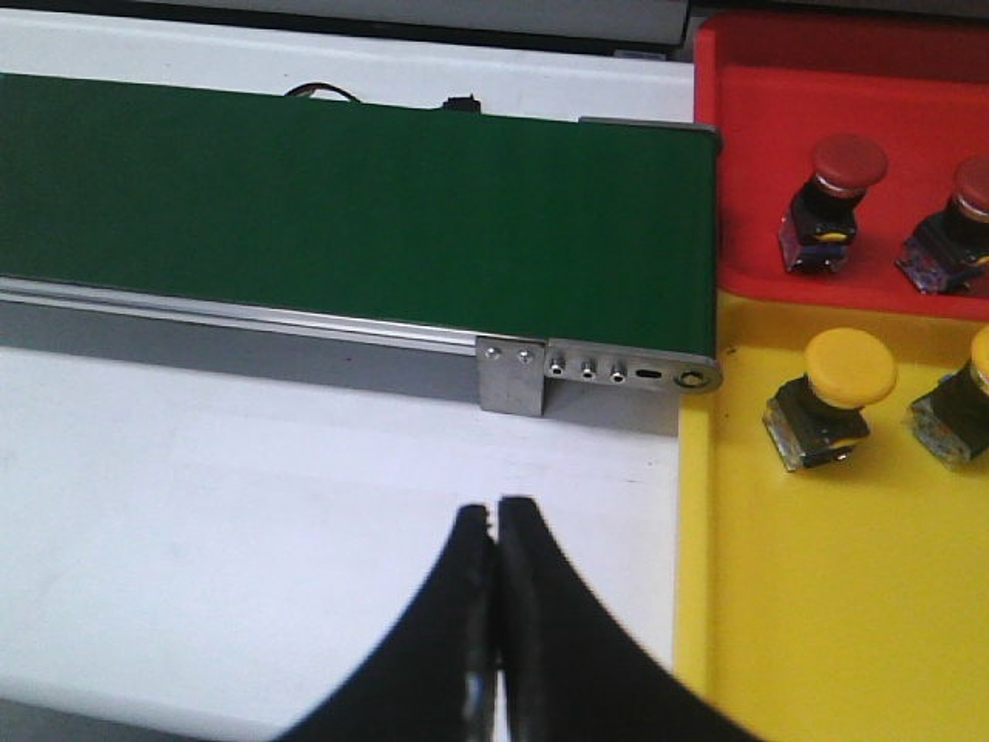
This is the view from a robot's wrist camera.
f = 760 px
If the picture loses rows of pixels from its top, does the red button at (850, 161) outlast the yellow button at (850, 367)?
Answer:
No
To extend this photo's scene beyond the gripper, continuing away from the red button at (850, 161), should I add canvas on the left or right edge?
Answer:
Left
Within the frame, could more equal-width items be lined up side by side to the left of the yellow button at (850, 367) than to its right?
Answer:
Yes
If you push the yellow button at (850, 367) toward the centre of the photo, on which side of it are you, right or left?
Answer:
Right
